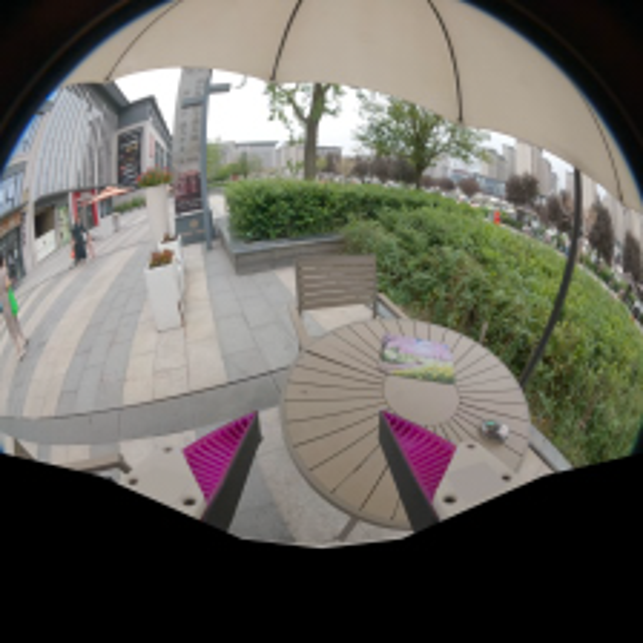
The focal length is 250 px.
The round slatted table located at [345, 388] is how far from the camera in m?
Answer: About 0.726 m from the camera.
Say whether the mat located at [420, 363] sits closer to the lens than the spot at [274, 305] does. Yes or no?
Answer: yes
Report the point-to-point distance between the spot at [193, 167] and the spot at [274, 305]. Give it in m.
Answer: About 3.758 m apart.
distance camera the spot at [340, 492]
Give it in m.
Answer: Depth: 0.456 m.
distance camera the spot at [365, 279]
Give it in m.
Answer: Somewhere near 1.515 m.
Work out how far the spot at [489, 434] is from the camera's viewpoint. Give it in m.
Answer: It's 0.541 m away.
